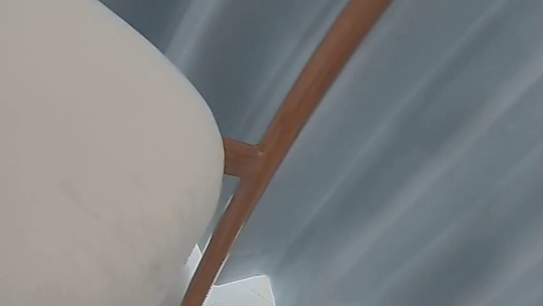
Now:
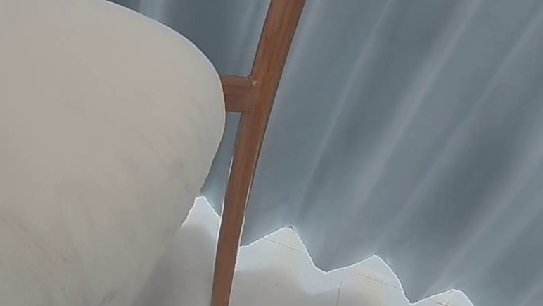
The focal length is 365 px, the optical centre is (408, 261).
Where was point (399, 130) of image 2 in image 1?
[391, 218]
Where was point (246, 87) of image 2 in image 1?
[250, 156]
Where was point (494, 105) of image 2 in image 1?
[487, 211]
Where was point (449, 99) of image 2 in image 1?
[445, 199]
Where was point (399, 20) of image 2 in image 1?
[417, 113]
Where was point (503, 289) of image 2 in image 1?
out of view
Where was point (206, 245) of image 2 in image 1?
[179, 274]
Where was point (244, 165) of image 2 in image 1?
[232, 223]
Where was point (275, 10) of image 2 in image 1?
[296, 91]
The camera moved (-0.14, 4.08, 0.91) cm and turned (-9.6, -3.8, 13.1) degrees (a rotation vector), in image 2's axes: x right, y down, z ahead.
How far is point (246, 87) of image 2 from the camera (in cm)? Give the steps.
Same point in image 1: (250, 156)
Lens distortion: too large to triangulate
Estimated depth ~ 29.0 cm
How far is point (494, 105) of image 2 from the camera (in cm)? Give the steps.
Same point in image 1: (487, 211)
Lens distortion: too large to triangulate
Estimated depth ~ 57.2 cm
